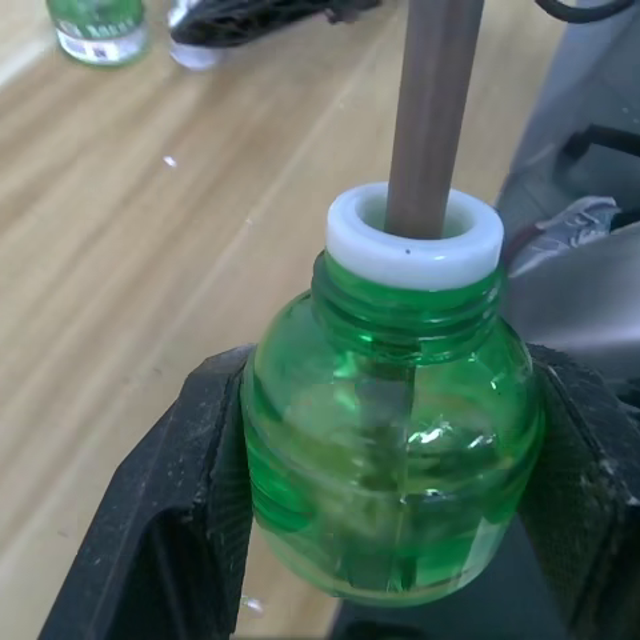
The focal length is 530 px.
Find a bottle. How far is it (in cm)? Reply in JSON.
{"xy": [394, 412], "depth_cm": 6.4}
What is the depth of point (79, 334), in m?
0.189
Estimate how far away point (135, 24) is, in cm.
25.4
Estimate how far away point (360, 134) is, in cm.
26.1
